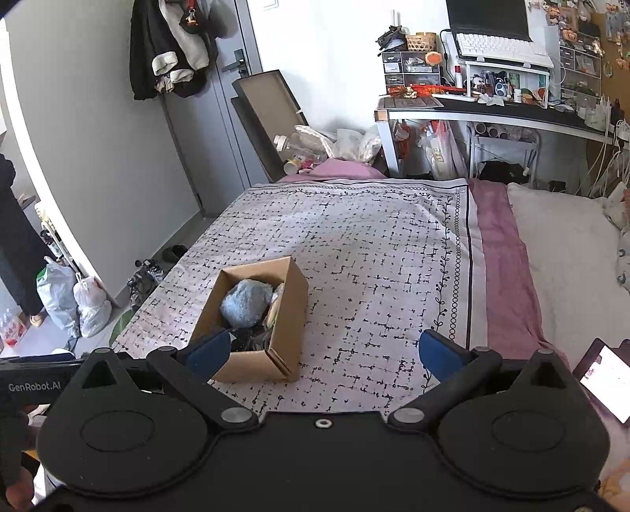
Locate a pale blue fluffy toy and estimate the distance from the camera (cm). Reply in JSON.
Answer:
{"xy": [244, 303], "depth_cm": 48.0}

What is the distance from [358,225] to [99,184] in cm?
140.2

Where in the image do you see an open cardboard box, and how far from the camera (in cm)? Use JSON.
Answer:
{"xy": [287, 310], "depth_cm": 43.5}

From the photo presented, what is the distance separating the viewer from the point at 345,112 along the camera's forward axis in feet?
4.07

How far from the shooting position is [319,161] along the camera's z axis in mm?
1114

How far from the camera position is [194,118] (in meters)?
1.50

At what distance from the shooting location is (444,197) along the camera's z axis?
2.419 ft

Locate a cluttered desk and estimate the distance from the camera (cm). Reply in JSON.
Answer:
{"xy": [491, 108], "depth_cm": 71.6}

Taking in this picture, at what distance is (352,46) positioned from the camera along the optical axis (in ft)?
3.31

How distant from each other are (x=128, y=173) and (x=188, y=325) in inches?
51.48

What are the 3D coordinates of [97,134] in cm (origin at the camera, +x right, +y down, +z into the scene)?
(-119.2, -66.3, 110.4)

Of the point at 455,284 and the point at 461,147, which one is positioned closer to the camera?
the point at 455,284

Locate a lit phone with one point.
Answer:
(602, 380)

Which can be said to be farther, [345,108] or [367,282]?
[345,108]

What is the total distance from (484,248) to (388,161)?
0.57m

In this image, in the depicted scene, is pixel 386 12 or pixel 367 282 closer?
pixel 367 282

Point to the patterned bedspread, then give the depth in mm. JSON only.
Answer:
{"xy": [354, 244], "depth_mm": 649}

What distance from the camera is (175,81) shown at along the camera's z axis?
1.14m

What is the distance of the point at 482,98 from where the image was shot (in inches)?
29.72

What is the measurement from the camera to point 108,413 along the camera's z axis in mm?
46

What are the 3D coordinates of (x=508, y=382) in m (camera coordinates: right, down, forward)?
(0.056, 0.037, 0.070)

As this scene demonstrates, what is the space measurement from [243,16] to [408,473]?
1616 millimetres
